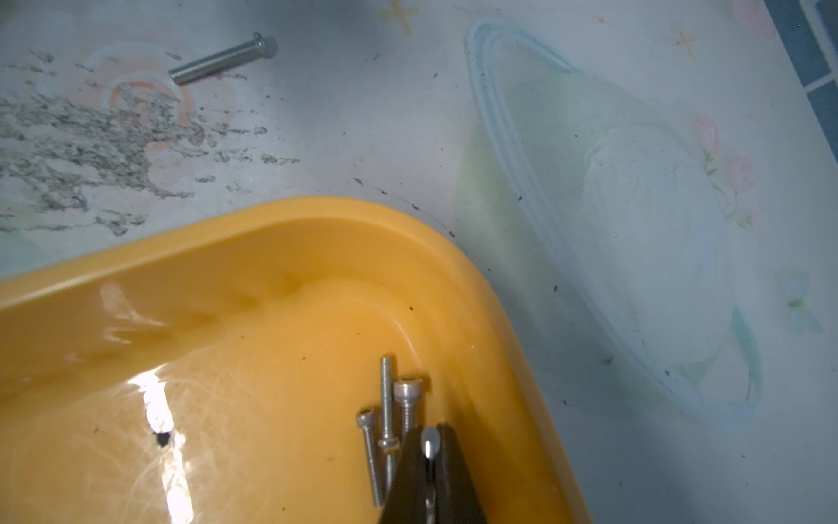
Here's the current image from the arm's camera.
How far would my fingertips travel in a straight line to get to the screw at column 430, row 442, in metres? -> 0.010
